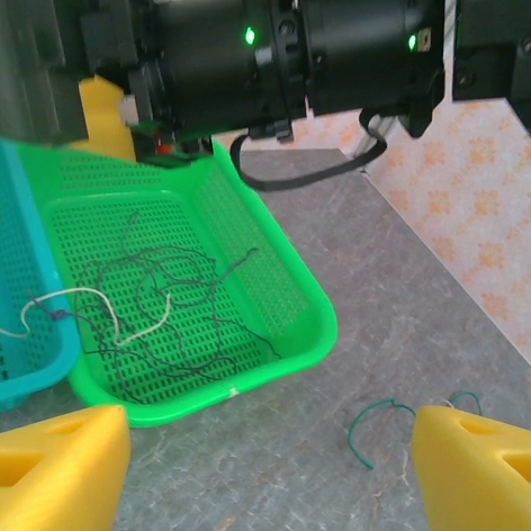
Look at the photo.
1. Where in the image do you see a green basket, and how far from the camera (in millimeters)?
[304, 340], 470 mm
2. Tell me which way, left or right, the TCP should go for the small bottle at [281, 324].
no small bottle in view
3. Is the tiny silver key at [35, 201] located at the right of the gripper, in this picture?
not visible
